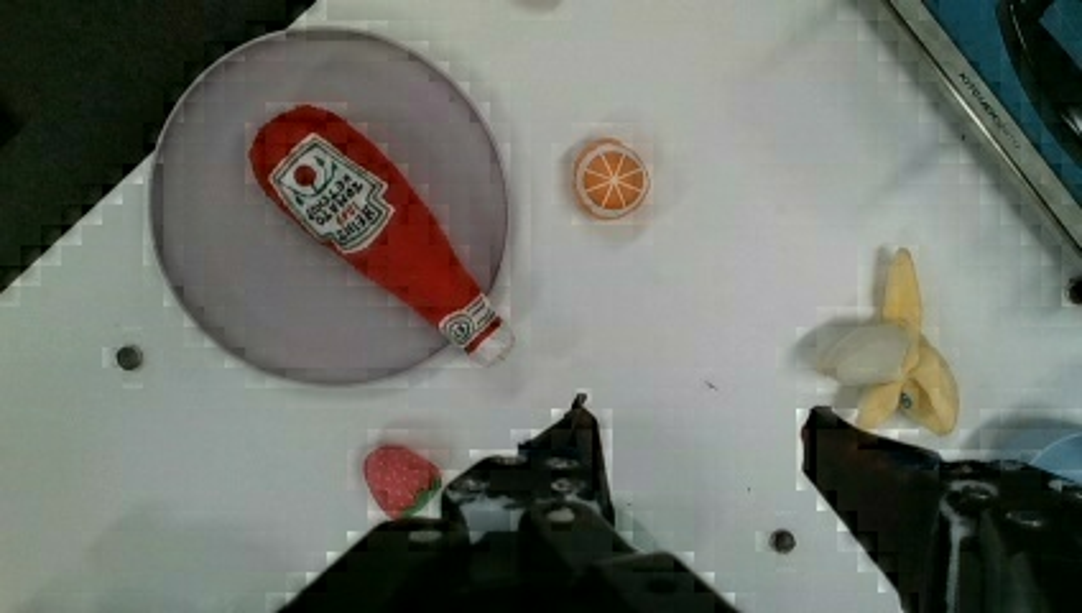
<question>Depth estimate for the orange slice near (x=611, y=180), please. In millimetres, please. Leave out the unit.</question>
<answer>544</answer>
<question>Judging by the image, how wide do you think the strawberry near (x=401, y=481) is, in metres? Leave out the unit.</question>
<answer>0.053</answer>
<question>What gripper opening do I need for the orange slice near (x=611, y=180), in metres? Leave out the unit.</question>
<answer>0.053</answer>
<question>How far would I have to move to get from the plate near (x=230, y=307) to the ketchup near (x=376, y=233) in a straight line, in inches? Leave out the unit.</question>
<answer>5.0</answer>
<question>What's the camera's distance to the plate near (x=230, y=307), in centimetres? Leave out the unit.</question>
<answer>54.0</answer>
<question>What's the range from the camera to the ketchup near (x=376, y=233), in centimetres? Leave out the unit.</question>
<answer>49.5</answer>
